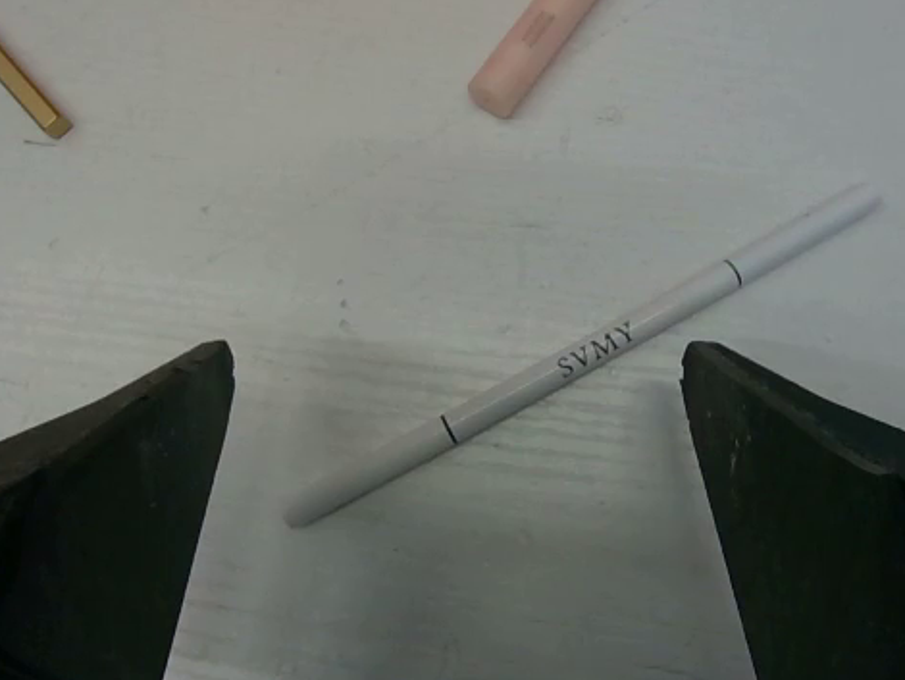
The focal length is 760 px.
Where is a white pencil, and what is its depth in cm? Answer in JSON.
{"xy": [852, 205], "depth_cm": 17.7}
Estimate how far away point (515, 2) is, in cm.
20.4
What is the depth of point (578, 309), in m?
0.176
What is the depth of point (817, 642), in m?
0.095
